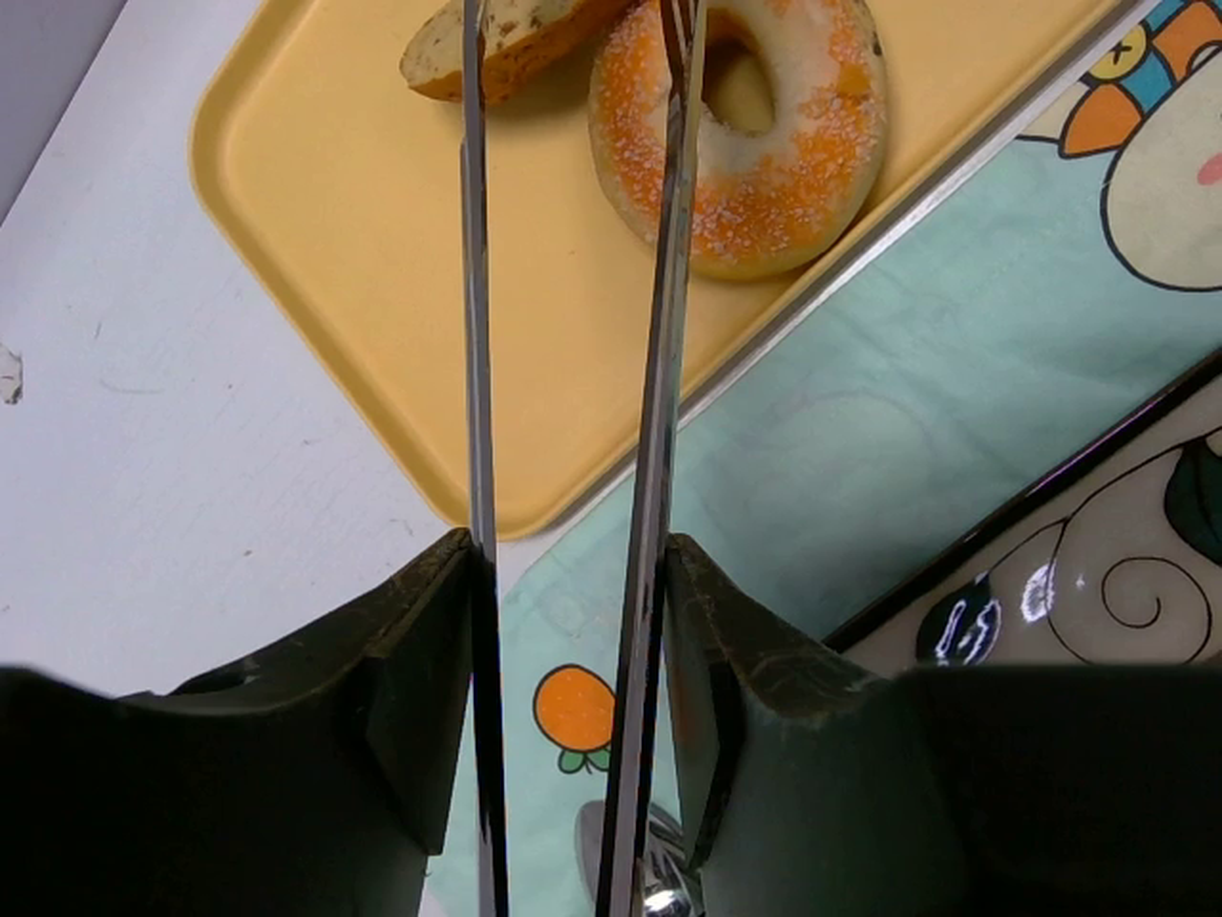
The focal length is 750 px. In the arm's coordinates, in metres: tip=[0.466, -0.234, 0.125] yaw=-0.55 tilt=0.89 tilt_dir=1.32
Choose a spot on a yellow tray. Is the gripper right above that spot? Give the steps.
Yellow tray: pixel (325, 167)
Where the gripper would land: (693, 500)
Offset right in the image ≈ -0.145 m
Offset up in the image ≈ 0.126 m
Image right, in the arm's axes = (cos(yaw), sin(yaw)) = (cos(-0.55), sin(-0.55)) = (0.853, -0.523)
Image up, in the arm's axes = (-sin(yaw), cos(yaw)) = (0.523, 0.853)
Move = offset right × image right + offset up × image up = -0.145 × (0.853, -0.523) + 0.126 × (0.523, 0.853) = (-0.058, 0.183) m
Target = tip + move = (0.466, -0.234) + (-0.058, 0.183) = (0.408, -0.051) m
Length of the move = √((-0.058)² + 0.183²) = 0.192 m
Lined up (within 0.02 m)? 0.192 ≥ 0.02, so no
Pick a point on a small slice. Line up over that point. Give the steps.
Small slice: pixel (531, 33)
Where the gripper would land: (693, 500)
Offset right in the image ≈ -0.037 m
Offset up in the image ≈ 0.138 m
Image right, in the arm's axes = (cos(yaw), sin(yaw)) = (cos(-0.55), sin(-0.55)) = (0.853, -0.523)
Image up, in the arm's axes = (-sin(yaw), cos(yaw)) = (0.523, 0.853)
Move = offset right × image right + offset up × image up = -0.037 × (0.853, -0.523) + 0.138 × (0.523, 0.853) = (0.041, 0.137) m
Target = tip + move = (0.466, -0.234) + (0.041, 0.137) = (0.507, -0.097) m
Length of the move = √(0.041² + 0.137²) = 0.143 m
Lined up before the move (within 0.02 m)? 0.143 ≥ 0.02, so no
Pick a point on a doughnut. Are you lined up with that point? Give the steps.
Doughnut: pixel (783, 190)
Where the gripper would land: (693, 500)
Offset right in the image ≈ 0.034 m
Offset up in the image ≈ 0.089 m
Image right, in the arm's axes = (cos(yaw), sin(yaw)) = (cos(-0.55), sin(-0.55)) = (0.853, -0.523)
Image up, in the arm's axes = (-sin(yaw), cos(yaw)) = (0.523, 0.853)
Move = offset right × image right + offset up × image up = 0.034 × (0.853, -0.523) + 0.089 × (0.523, 0.853) = (0.076, 0.058) m
Target = tip + move = (0.466, -0.234) + (0.076, 0.058) = (0.542, -0.176) m
Length of the move = √(0.076² + 0.058²) = 0.096 m
Lined up (within 0.02 m)? 0.096 ≥ 0.02, so no
